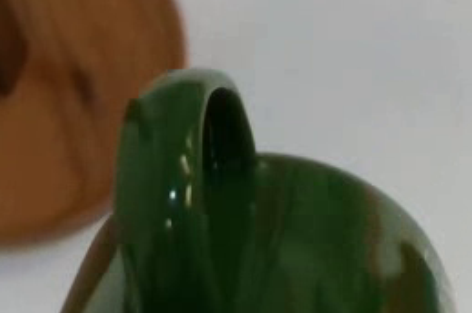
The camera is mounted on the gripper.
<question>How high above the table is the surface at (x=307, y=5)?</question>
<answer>It's 0 mm up.</answer>
